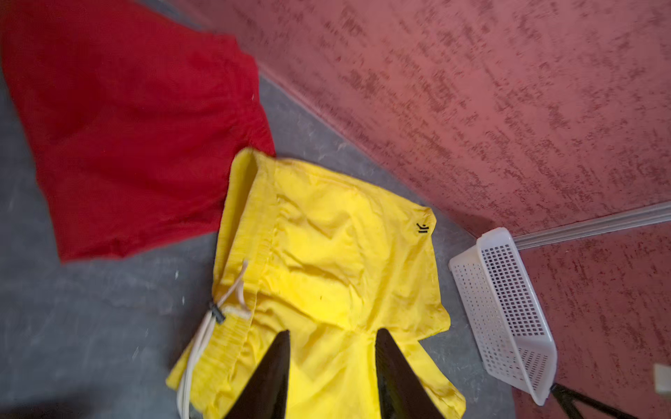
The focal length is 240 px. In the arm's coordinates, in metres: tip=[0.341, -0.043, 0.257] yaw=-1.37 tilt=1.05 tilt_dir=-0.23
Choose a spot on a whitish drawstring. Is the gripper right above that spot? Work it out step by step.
Whitish drawstring: at (201, 339)
Where the gripper would land: (213, 334)
Offset right in the picture ≈ -0.011 m
Offset up in the picture ≈ -0.004 m
Picture right, in the arm's axes = (cos(yaw), sin(yaw)) = (cos(-1.37), sin(-1.37)) = (0.199, -0.980)
Picture up, in the arm's axes = (-sin(yaw), cos(yaw)) = (0.980, 0.199)
Move = offset right × picture right + offset up × picture up = -0.011 × (0.199, -0.980) + (-0.004) × (0.980, 0.199) = (-0.006, 0.010) m
Target = tip + move = (0.341, -0.043) + (-0.006, 0.010) = (0.335, -0.033) m
Length of the move = √((-0.006)² + 0.010²) = 0.012 m
Lined up (within 0.02 m)? 0.012 < 0.02, so yes
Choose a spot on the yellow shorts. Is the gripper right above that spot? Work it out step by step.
Yellow shorts: at (332, 239)
Where the gripper would land: (213, 334)
Offset right in the picture ≈ 0.171 m
Offset up in the picture ≈ 0.136 m
Picture right, in the arm's axes = (cos(yaw), sin(yaw)) = (cos(-1.37), sin(-1.37)) = (0.199, -0.980)
Picture up, in the arm's axes = (-sin(yaw), cos(yaw)) = (0.980, 0.199)
Move = offset right × picture right + offset up × picture up = 0.171 × (0.199, -0.980) + 0.136 × (0.980, 0.199) = (0.167, -0.141) m
Target = tip + move = (0.341, -0.043) + (0.167, -0.141) = (0.508, -0.184) m
Length of the move = √(0.167² + (-0.141)²) = 0.219 m
Lined up (within 0.02 m)? 0.219 ≥ 0.02, so no
